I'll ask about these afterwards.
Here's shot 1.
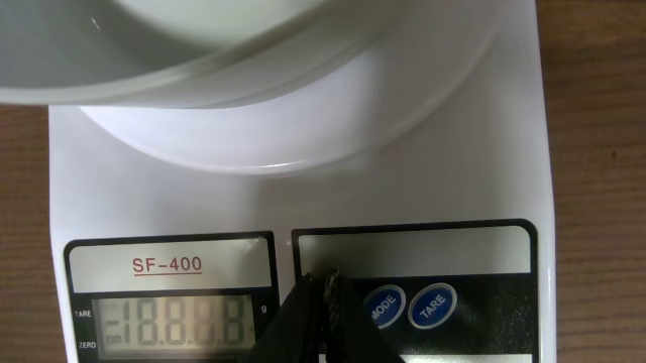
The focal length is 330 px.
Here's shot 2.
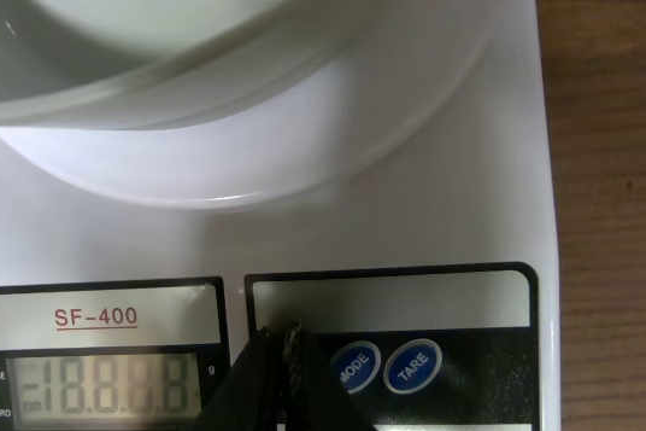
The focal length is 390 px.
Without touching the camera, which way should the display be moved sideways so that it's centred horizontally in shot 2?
right
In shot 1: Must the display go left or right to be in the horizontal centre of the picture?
right
